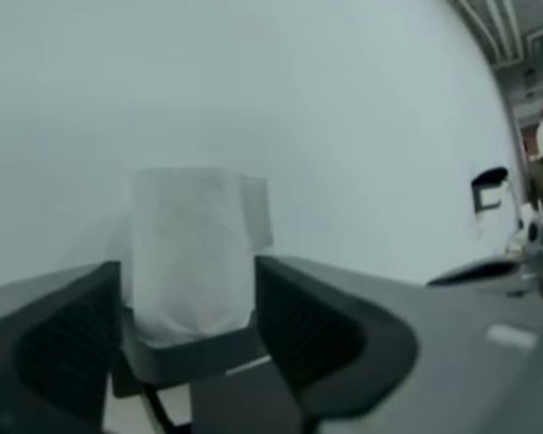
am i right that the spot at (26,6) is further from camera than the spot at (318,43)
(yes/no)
No.
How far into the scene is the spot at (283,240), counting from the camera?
35.4 cm.
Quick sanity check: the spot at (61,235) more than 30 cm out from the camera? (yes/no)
No.
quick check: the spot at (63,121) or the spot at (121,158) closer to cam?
The spot at (63,121).
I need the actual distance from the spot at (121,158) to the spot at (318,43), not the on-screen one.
39.2 cm.
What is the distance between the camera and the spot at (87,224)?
19.5 cm.
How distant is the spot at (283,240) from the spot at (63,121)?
27.5 cm.
